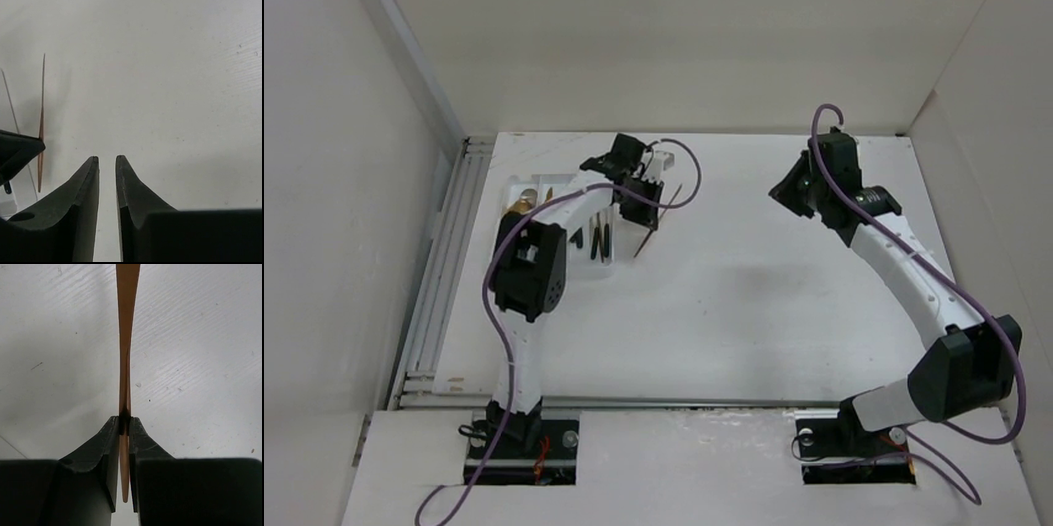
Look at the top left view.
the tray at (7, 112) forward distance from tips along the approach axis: 25.3 cm.
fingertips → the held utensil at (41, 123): 34.4 cm.
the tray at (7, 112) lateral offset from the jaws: 18.5 cm to the left.
